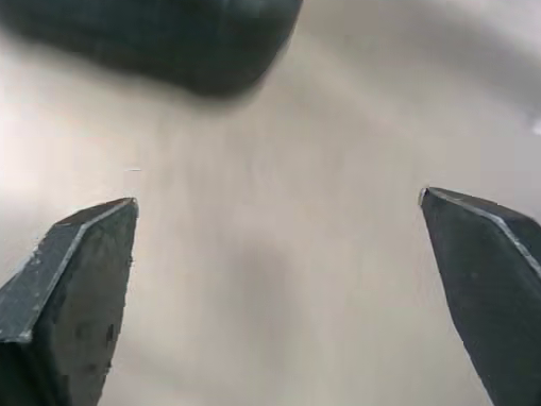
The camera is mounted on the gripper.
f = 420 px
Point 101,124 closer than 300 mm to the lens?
Yes
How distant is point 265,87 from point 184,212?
84 mm
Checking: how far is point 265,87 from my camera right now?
203 mm
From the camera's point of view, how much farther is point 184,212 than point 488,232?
75 mm
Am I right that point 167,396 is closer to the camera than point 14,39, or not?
Yes
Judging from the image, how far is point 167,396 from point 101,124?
101 mm
